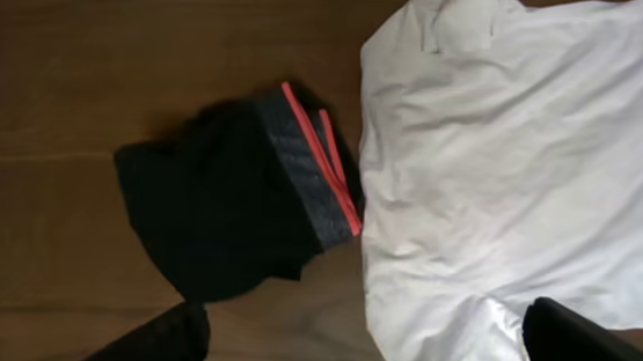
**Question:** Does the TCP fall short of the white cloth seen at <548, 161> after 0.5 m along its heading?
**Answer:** no

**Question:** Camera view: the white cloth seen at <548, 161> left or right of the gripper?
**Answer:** Looks like right.

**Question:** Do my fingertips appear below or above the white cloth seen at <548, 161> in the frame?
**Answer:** In the frame, the fingertips are below the white cloth seen at <548, 161>.

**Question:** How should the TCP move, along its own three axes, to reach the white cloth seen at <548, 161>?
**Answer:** It's 0.225 m right, 0.106 m down and 0.360 m forward in the gripper's frame.

